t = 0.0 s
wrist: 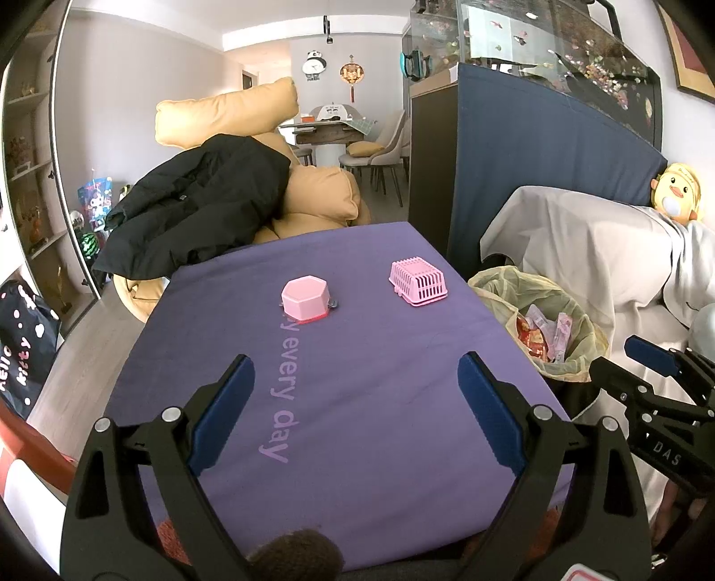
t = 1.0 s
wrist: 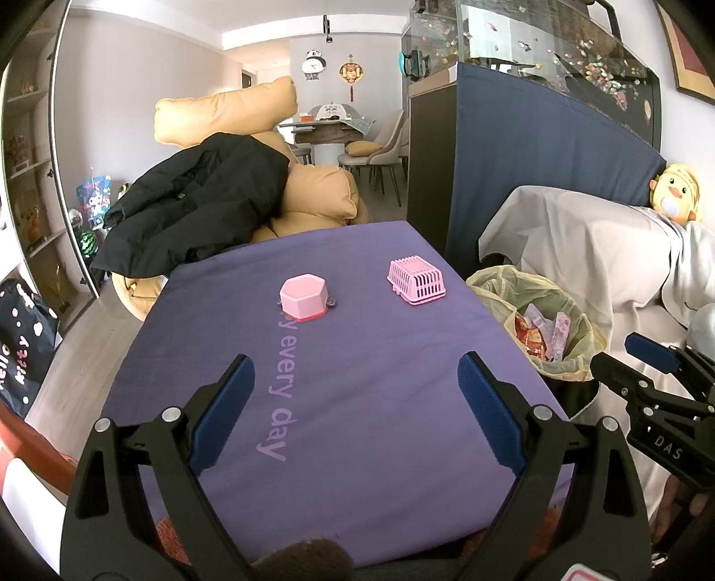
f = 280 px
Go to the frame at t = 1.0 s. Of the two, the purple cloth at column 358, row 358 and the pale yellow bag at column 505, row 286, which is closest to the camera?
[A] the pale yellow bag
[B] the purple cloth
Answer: [B] the purple cloth
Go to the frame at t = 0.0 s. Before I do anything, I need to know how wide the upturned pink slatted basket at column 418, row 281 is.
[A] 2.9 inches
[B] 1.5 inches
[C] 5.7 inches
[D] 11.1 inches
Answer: [A] 2.9 inches
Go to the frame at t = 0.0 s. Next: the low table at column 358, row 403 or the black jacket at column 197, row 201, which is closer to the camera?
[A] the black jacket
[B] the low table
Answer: [B] the low table
